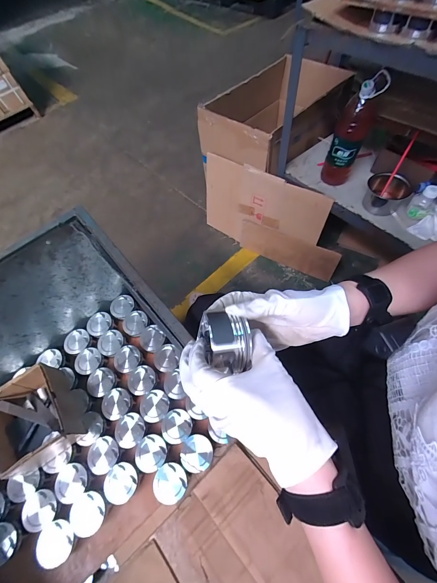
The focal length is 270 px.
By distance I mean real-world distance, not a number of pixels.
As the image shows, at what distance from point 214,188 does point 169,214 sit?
1.232ft

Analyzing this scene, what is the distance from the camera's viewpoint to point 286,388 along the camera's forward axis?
0.249 m

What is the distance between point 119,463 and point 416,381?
2.104 feet

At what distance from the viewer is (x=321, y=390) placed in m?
0.406

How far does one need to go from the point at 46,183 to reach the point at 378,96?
1.792 metres

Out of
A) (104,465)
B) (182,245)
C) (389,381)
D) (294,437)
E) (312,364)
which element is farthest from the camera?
(182,245)

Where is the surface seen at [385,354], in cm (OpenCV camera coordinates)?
(18.3, 6.9, 29.4)

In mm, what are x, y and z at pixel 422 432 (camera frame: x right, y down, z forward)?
(176, 122, 231)

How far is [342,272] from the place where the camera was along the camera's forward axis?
48.65 inches

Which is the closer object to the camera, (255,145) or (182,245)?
(255,145)

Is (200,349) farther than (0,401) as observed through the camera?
No

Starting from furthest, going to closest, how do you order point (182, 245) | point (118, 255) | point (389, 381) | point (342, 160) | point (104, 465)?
point (182, 245), point (342, 160), point (104, 465), point (118, 255), point (389, 381)

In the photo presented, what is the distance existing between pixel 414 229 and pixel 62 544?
1242 mm

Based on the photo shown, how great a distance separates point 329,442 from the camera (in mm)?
229

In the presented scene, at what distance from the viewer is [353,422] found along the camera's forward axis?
377mm

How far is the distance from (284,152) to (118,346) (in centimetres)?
90.8

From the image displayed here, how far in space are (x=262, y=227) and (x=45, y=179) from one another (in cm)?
141.5

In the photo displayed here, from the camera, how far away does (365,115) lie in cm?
79.9

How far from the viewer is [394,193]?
88.6 cm

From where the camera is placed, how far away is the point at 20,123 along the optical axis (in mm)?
1900

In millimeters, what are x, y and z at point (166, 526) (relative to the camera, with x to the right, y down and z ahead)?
(-119, 533, 609)

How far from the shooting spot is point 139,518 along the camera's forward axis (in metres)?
0.618

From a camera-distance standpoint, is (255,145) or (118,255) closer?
(118,255)
